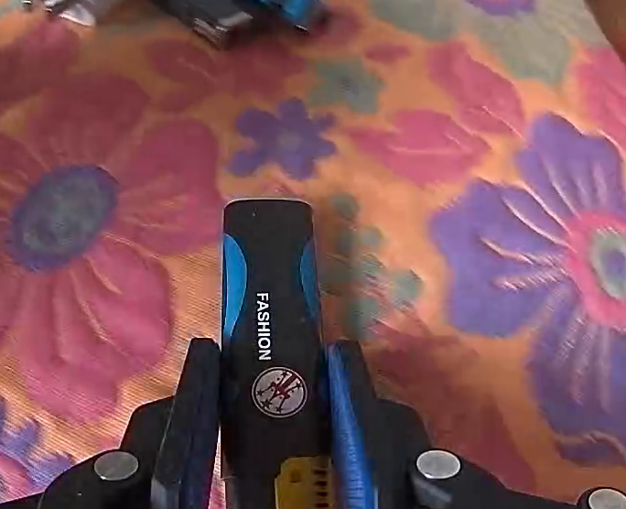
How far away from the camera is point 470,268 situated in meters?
0.149

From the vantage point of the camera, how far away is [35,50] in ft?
0.586

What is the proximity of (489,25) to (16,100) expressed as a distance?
0.186 metres

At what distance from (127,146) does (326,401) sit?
9.7cm

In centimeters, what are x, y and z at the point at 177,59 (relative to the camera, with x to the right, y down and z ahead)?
(-4.6, -6.7, 18.3)

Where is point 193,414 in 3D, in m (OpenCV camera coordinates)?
(-0.019, 0.027, 0.090)

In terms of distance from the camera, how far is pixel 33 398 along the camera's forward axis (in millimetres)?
116

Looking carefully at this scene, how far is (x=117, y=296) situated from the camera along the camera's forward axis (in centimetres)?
13.3

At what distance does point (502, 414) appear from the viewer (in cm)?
12.7

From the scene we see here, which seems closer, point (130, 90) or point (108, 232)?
point (108, 232)

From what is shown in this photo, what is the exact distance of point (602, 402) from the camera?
13.1cm

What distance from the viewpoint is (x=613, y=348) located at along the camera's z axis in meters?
0.140

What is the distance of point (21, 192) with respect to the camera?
0.478 feet

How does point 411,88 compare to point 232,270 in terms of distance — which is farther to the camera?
point 411,88

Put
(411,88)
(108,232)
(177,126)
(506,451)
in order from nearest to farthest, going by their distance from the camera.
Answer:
1. (506,451)
2. (108,232)
3. (177,126)
4. (411,88)

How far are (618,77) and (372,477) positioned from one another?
20.7 centimetres

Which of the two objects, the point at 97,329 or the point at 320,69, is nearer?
the point at 97,329

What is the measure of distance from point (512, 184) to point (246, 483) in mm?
118

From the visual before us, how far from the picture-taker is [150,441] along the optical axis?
0.085 meters

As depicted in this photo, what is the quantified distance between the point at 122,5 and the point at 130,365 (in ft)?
0.481

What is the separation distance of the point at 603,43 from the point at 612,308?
0.140 metres

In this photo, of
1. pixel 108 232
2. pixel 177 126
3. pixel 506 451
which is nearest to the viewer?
pixel 506 451

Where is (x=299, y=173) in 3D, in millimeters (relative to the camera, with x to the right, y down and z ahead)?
(-4, -23, 161)
